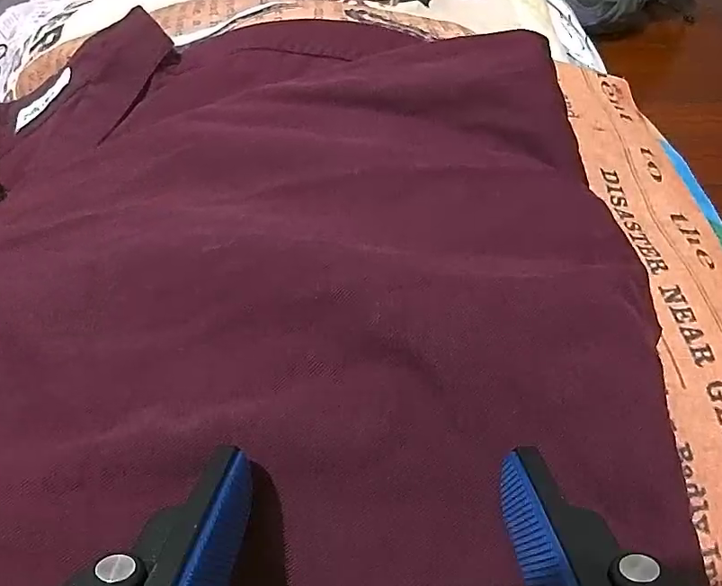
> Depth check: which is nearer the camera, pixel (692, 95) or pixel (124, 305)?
pixel (124, 305)
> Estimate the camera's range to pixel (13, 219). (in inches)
8.0
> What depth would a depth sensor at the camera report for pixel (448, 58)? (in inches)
8.5
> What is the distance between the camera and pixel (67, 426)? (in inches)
5.3
